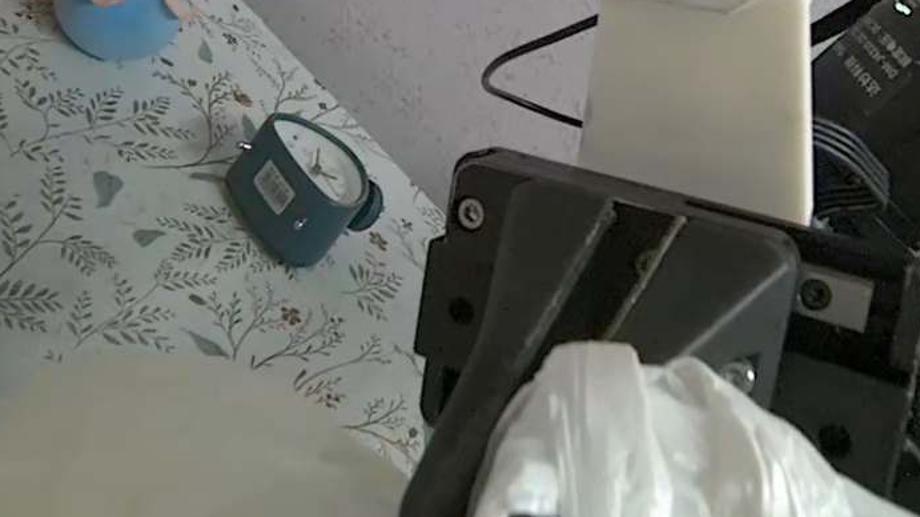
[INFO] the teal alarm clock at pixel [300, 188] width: 84 mm
